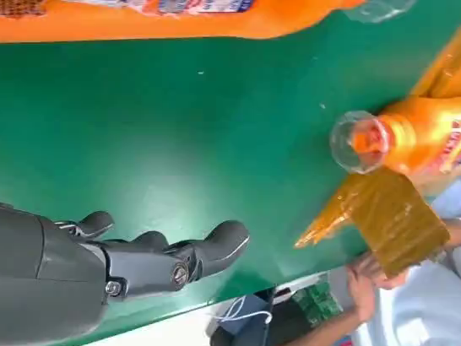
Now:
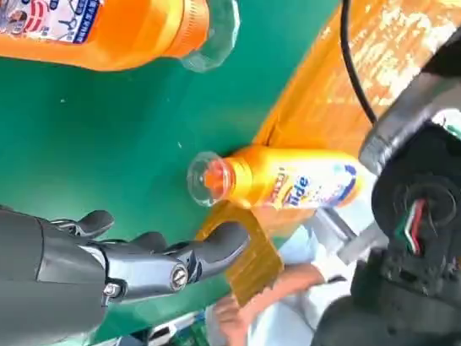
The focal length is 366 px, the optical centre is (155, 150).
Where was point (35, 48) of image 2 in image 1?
[193, 25]
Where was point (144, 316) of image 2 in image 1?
[266, 277]
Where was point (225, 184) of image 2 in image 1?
[382, 147]
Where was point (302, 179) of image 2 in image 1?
out of view
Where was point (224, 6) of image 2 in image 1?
out of view
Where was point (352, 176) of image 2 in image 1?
out of view
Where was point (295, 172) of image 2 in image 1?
out of view
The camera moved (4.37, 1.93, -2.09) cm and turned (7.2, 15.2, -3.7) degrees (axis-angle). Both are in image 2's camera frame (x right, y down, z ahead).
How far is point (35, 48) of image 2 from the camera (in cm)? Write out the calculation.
In image 1: (193, 25)
Lens distortion: small
With the camera's turn undone = (193, 25) rotated by (-7.2, -15.2, 3.7) degrees = (102, 74)
Disparity in x = 102 − 35 = 67 px
Pixels from centre = 102 − 155 = -53 px
Depth = (focal length × move right − pixels from centre × move ahead) / disparity = (366 × 4.37 − (-53) × (-2.09)) / 67 = (1599.42 − 110.77) / 67 = 1488.65 / 67 = 22.2 cm
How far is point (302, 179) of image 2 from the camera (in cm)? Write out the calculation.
In image 1: out of view, so can't triangulate
Depth by eye ≈ 50.5 cm
